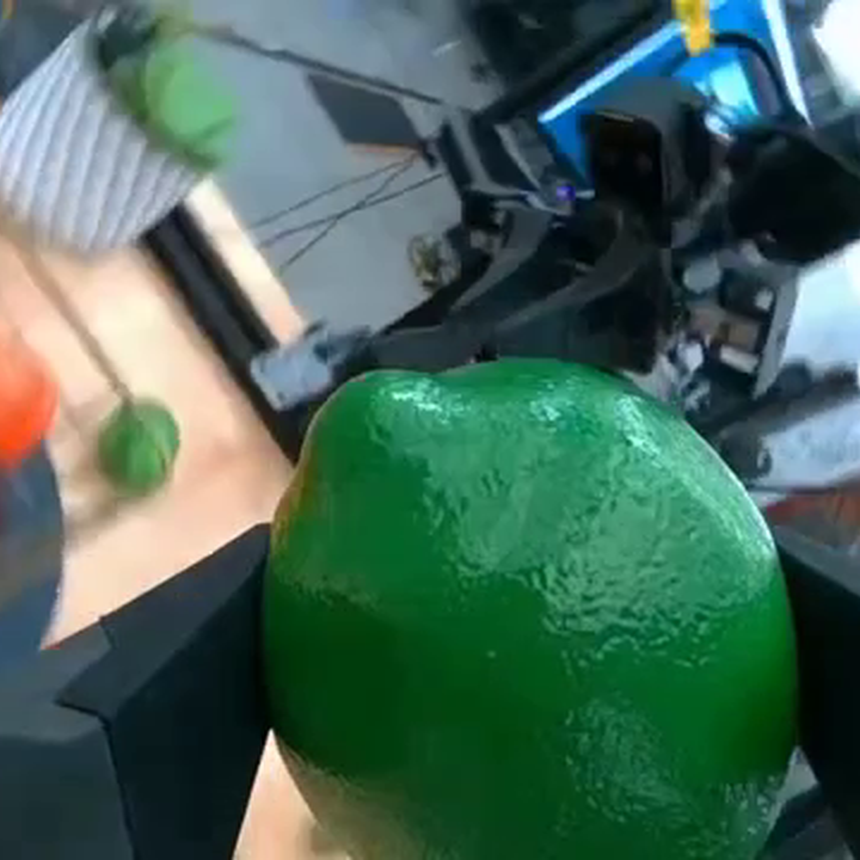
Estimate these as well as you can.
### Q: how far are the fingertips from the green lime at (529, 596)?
approx. 38 mm

